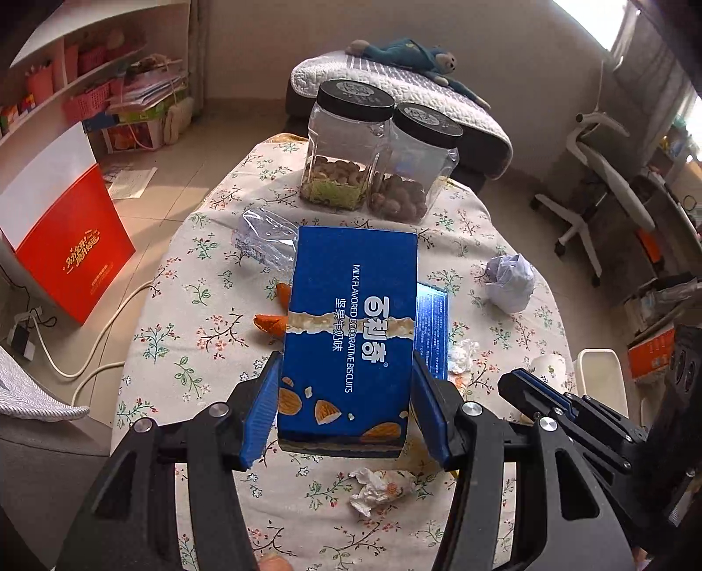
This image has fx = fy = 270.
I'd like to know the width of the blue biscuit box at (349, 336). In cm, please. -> 5.2 cm
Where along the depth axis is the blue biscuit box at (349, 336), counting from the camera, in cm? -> 10.8 cm
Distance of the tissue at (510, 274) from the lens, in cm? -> 30.1 cm
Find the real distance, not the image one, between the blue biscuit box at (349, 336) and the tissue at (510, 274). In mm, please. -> 287 mm
